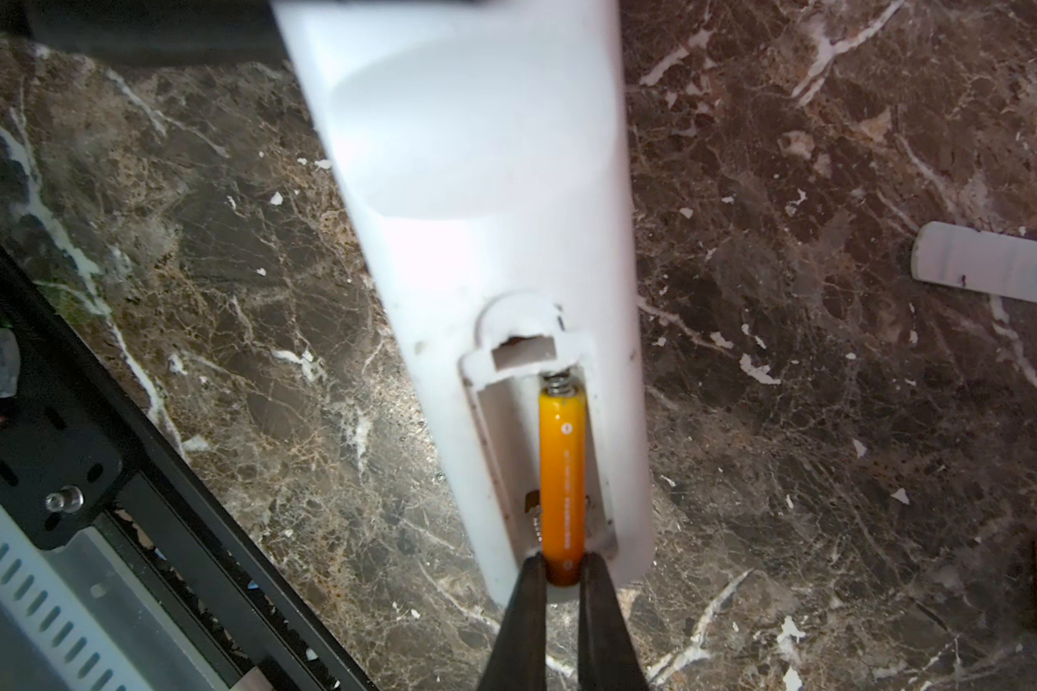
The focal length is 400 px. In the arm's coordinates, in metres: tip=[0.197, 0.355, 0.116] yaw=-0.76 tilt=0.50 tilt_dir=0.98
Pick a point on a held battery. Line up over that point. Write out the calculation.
Held battery: pixel (562, 475)
Where the gripper would land: (574, 465)
Offset right in the image ~ 0.003 m
Offset up in the image ~ 0.025 m, ignoring height (the point only appears below the landing spot because of the viewpoint)
Image right, in the arm's axes = (cos(yaw), sin(yaw)) = (cos(-0.76), sin(-0.76)) = (0.725, -0.689)
Image up, in the arm's axes = (-sin(yaw), cos(yaw)) = (0.689, 0.725)
Move = offset right * image right + offset up * image up = 0.003 * (0.725, -0.689) + 0.025 * (0.689, 0.725) = (0.019, 0.016) m
New position = tip + move = (0.197, 0.355) + (0.019, 0.016) = (0.216, 0.371) m
Distance to move = sqrt(0.019**2 + 0.016**2) = 0.025 m
Already lined up (within 0.02 m)? 0.025 >= 0.02, so no
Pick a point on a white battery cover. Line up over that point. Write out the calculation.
White battery cover: pixel (985, 269)
Where the gripper would land: (574, 465)
Offset right in the image ~ 0.187 m
Offset up in the image ~ 0.088 m
Image right, in the arm's axes = (cos(yaw), sin(yaw)) = (cos(-0.76), sin(-0.76)) = (0.725, -0.689)
Image up, in the arm's axes = (-sin(yaw), cos(yaw)) = (0.689, 0.725)
Move = offset right * image right + offset up * image up = 0.187 * (0.725, -0.689) + 0.088 * (0.689, 0.725) = (0.196, -0.065) m
New position = tip + move = (0.197, 0.355) + (0.196, -0.065) = (0.393, 0.290) m
Distance to move = sqrt(0.196**2 + (-0.065)**2) = 0.206 m
Already lined up (within 0.02 m)? 0.206 >= 0.02, so no
